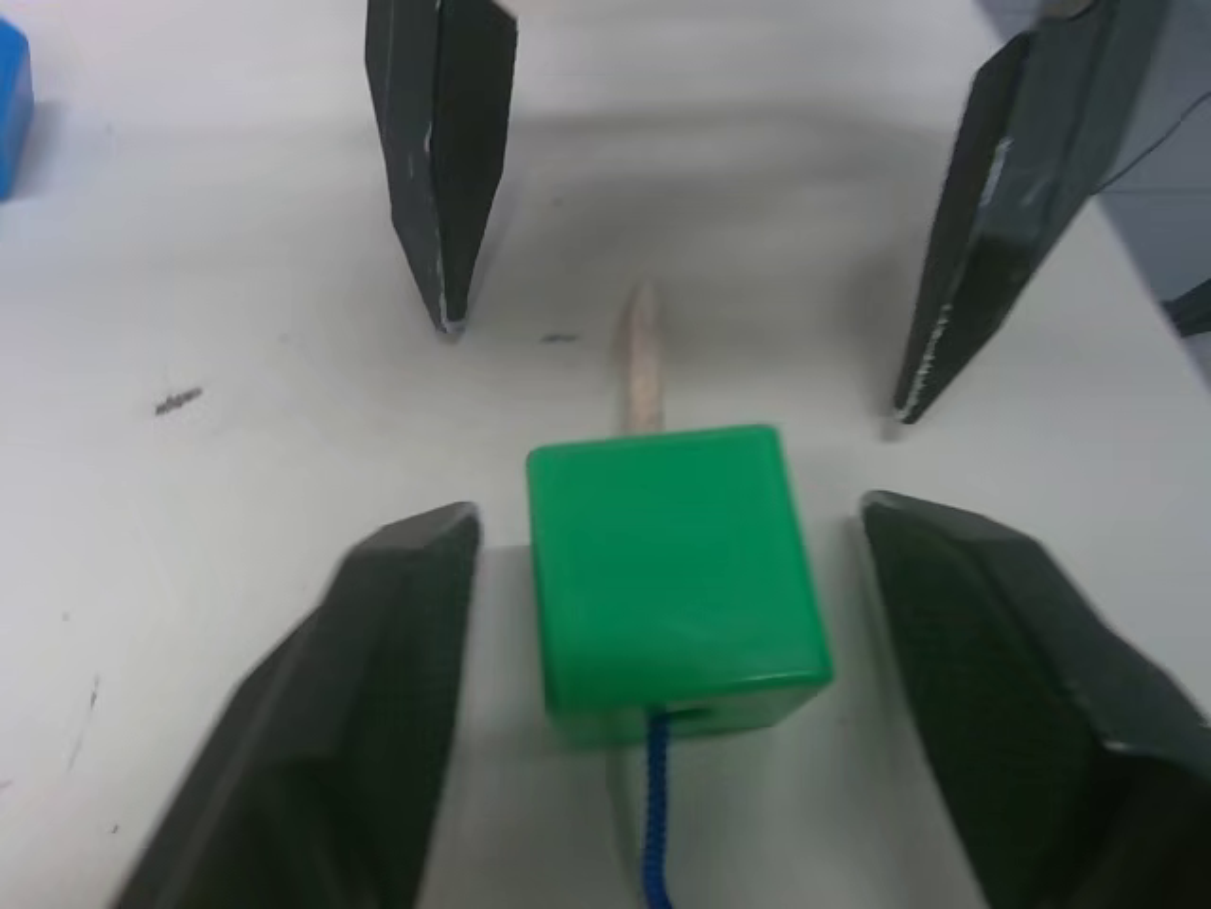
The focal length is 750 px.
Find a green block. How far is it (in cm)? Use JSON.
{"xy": [672, 565], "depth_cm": 8.0}
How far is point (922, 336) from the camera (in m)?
0.104
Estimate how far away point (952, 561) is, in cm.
7.2
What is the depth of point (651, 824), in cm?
8.5
